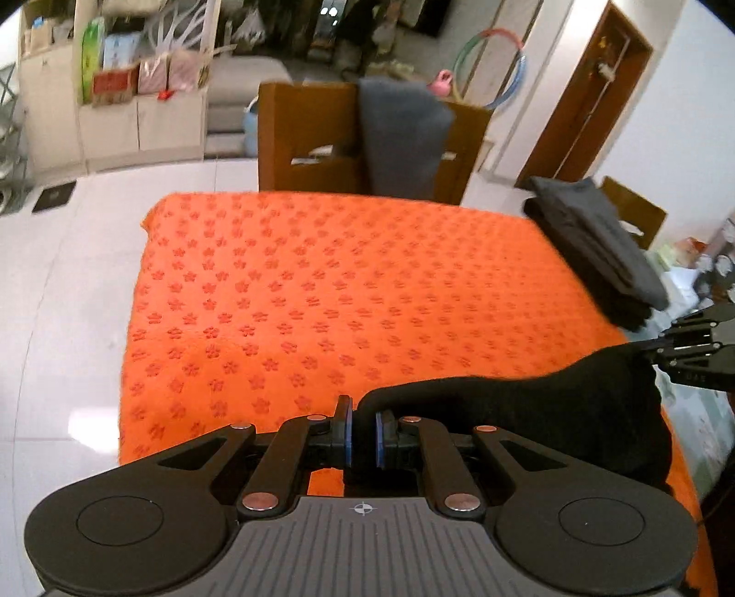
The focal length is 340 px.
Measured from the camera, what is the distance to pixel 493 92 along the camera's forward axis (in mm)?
2323

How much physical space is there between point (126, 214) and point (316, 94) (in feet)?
4.806

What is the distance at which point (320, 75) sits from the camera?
3693 mm

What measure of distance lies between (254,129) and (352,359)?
78.33 inches

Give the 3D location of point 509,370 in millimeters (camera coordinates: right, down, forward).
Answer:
(137, 45, 302)

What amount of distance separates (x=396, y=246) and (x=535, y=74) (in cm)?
269.2

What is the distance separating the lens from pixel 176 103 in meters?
1.396

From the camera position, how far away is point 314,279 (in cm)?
30.2

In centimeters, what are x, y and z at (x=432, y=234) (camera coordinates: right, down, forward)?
(8.2, -10.4, 39.9)

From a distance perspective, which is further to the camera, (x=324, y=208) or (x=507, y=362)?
(x=324, y=208)

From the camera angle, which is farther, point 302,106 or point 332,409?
point 302,106

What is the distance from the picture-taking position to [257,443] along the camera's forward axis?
92 mm

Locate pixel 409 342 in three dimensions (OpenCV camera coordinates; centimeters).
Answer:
(3.9, 1.7, 28.9)

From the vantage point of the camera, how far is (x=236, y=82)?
1.700m

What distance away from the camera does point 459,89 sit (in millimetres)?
2668

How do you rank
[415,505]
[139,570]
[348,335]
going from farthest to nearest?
[348,335]
[415,505]
[139,570]

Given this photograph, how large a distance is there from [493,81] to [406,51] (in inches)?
67.58

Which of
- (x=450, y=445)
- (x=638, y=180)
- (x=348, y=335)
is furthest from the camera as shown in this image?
(x=638, y=180)

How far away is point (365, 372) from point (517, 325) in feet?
0.612

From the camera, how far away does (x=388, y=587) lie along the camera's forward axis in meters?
0.039

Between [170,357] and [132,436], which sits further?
[170,357]

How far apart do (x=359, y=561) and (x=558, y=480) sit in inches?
1.88

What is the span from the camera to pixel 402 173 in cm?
47.5
